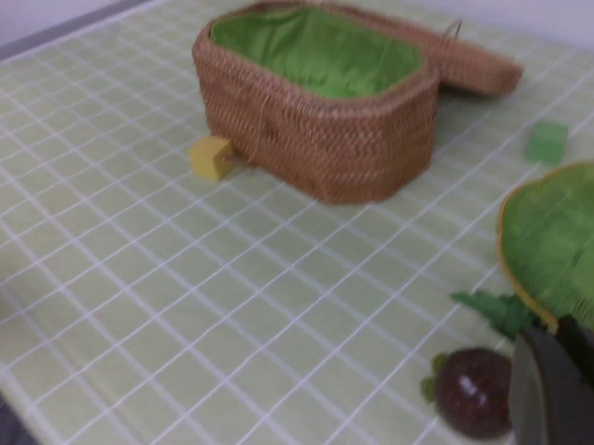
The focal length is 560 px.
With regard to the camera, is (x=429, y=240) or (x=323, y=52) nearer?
(x=429, y=240)

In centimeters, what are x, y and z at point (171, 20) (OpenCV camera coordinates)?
(-19.9, -32.3, 91.2)

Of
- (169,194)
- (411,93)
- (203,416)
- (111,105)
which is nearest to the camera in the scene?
(203,416)

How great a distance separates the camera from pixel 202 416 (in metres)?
0.426

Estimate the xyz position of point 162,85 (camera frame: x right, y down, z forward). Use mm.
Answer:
(-182, -186, 772)

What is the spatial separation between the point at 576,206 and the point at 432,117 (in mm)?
166

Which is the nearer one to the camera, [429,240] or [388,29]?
[429,240]

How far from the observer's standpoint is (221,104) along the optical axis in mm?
586

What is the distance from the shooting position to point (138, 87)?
77.1 centimetres

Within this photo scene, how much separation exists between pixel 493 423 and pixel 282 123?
31.7cm

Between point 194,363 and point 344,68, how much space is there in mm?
374

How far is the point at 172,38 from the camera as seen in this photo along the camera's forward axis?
0.869m

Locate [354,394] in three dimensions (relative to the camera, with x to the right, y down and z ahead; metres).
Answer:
(0.044, 0.131, 0.427)

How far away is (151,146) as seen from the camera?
67.2 centimetres

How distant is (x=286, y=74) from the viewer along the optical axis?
68.0 centimetres

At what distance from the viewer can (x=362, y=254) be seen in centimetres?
52.6

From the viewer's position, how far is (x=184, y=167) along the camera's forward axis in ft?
2.094

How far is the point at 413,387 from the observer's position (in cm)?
42.6

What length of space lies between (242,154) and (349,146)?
0.152 metres

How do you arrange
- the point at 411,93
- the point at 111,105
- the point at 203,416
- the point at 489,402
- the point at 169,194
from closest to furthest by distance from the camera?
the point at 489,402, the point at 203,416, the point at 411,93, the point at 169,194, the point at 111,105

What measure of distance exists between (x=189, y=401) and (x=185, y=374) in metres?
0.024

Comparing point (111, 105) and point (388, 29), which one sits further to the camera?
point (111, 105)

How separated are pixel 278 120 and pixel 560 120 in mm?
353
